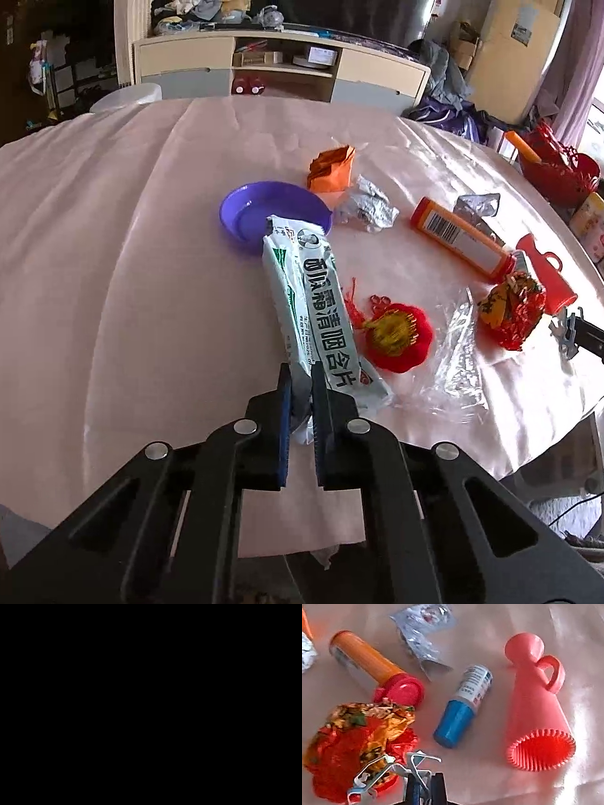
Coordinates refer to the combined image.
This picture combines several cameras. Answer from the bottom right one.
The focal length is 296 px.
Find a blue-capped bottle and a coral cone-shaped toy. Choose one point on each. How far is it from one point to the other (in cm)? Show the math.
Blue-capped bottle: pixel (463, 703), depth ≈ 17.6 cm
Coral cone-shaped toy: pixel (537, 708), depth ≈ 14.4 cm
Offset across the image ≈ 3.5 cm
Depth offset = 17.6 − 14.4 = 3.2 cm
Straight-line distance = √(offset across the image² + depth offset²) = √(3.5² + 3.2²) = 4.7 cm
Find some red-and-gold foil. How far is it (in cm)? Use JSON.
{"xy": [359, 751], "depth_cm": 14.7}
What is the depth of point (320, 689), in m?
0.233
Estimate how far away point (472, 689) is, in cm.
17.9
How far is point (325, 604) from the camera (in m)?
0.333
